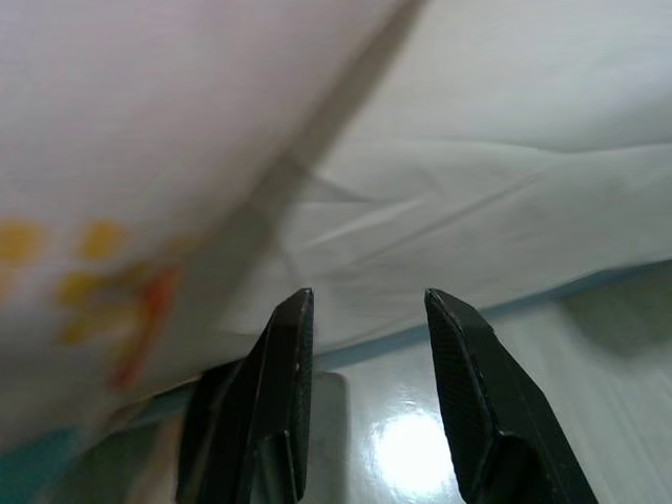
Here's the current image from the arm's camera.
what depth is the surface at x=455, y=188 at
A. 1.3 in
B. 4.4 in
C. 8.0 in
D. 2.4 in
C
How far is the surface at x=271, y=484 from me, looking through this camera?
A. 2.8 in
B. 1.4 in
A
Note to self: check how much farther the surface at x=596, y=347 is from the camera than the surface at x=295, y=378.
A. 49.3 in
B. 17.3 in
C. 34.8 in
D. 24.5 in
B
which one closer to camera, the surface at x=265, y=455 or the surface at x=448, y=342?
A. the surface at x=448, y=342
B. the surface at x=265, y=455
B
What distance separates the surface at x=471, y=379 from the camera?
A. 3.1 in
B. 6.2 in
A
